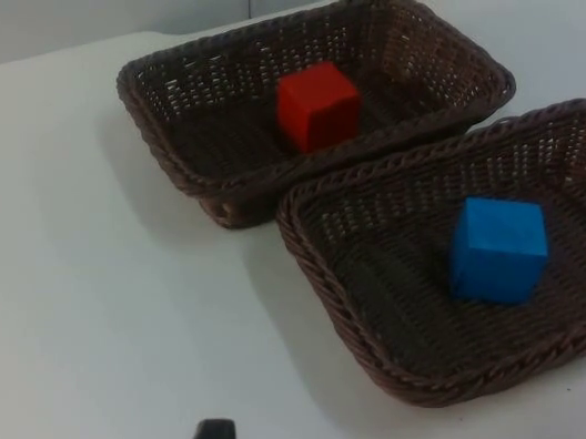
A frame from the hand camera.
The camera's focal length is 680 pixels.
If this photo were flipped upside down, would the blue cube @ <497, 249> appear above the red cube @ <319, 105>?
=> yes
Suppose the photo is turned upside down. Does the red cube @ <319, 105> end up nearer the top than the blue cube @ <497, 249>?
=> no
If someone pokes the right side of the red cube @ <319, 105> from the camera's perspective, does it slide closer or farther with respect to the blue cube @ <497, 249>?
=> farther
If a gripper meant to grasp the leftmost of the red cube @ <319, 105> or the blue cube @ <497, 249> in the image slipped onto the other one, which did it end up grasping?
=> the blue cube
